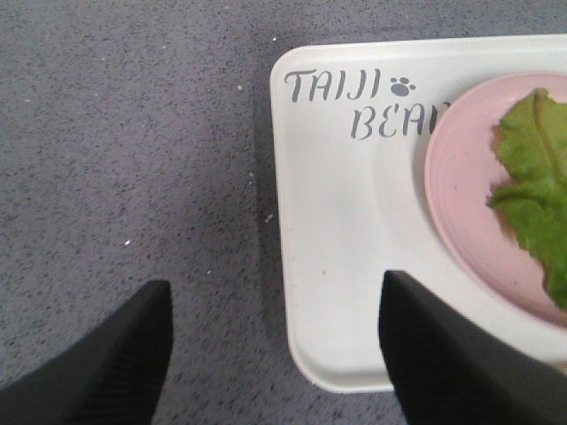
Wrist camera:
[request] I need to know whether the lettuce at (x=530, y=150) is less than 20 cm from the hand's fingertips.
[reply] No.
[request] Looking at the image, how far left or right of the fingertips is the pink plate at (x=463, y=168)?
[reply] Right 14.5 cm.
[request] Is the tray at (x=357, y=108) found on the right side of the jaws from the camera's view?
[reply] Yes.
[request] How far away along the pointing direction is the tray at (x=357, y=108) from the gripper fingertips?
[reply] 25.5 cm.
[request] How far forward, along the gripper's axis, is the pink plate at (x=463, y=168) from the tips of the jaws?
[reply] 20.8 cm.
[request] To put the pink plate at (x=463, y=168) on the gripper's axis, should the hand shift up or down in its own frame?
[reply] Down.
